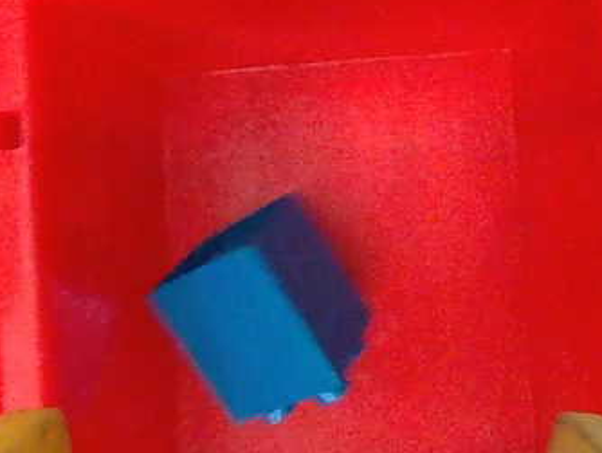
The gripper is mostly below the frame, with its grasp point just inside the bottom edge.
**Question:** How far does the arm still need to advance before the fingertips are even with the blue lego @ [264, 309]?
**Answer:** 2 in

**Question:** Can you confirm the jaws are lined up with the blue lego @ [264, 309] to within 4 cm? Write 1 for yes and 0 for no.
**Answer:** 1

